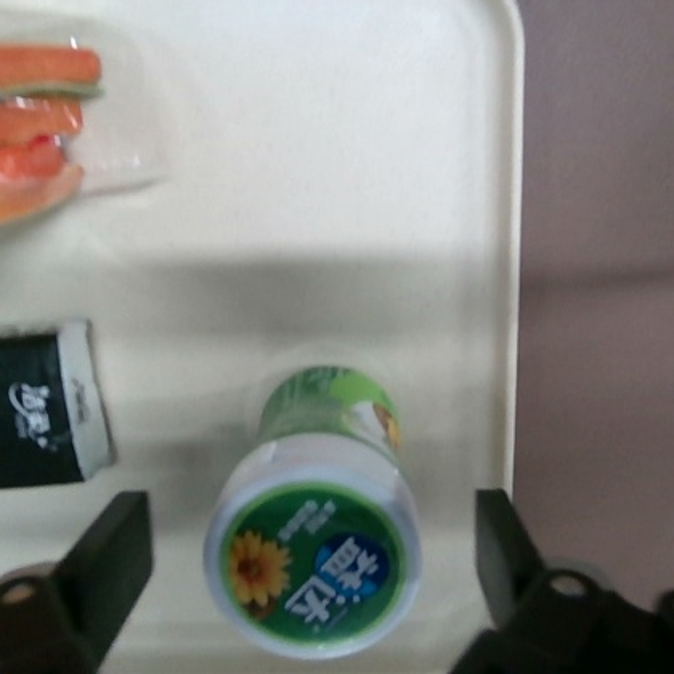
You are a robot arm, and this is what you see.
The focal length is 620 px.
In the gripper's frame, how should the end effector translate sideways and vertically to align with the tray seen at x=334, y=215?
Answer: 0.2 centimeters right; 7.1 centimeters up.
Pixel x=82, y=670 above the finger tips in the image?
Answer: No.
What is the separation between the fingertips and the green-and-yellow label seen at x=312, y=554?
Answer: 1.2 centimeters.
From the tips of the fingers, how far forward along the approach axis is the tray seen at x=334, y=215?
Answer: 7.1 centimeters.
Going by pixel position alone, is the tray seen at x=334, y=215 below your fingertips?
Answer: No.
